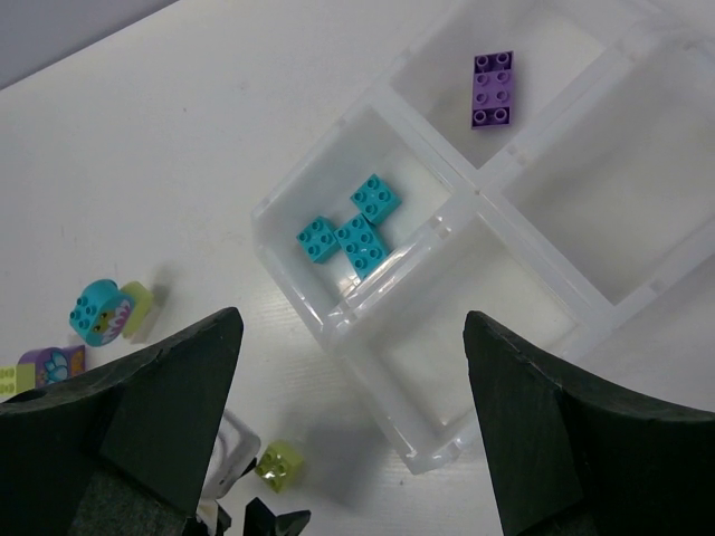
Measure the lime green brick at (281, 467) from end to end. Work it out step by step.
Actual size ~ 3.5 cm
Edge pixels: (266, 451), (293, 479)
Size in pixels = sqrt((293 - 266)**2 + (479 - 451)**2) = 39 px
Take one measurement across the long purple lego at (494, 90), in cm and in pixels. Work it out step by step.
Actual size ~ 3.1 cm
Edge pixels: (473, 90), (512, 90)
Size in pixels = 512 - 473 = 39 px
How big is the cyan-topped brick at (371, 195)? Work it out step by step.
Actual size ~ 3.6 cm
Edge pixels: (361, 185), (389, 214)
Size in pixels = sqrt((389 - 361)**2 + (214 - 185)**2) = 40 px
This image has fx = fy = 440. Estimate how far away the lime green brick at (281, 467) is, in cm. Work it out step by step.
Depth = focal length * actual size / size in pixels = 440 * 3.5 / 39 = 39.5 cm
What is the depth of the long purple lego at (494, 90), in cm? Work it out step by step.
Depth = focal length * actual size / size in pixels = 440 * 3.1 / 39 = 35.0 cm
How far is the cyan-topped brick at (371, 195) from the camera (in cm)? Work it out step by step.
Depth = focal length * actual size / size in pixels = 440 * 3.6 / 40 = 39.6 cm
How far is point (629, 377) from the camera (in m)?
0.314
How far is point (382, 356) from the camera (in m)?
0.383
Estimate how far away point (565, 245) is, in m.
0.338
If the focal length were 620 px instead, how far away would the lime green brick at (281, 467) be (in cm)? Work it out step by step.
Depth = focal length * actual size / size in pixels = 620 * 3.5 / 39 = 55.6 cm
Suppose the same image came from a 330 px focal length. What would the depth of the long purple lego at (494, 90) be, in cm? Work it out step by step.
Depth = focal length * actual size / size in pixels = 330 * 3.1 / 39 = 26.2 cm
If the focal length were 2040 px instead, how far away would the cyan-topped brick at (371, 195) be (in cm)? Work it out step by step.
Depth = focal length * actual size / size in pixels = 2040 * 3.6 / 40 = 183.6 cm
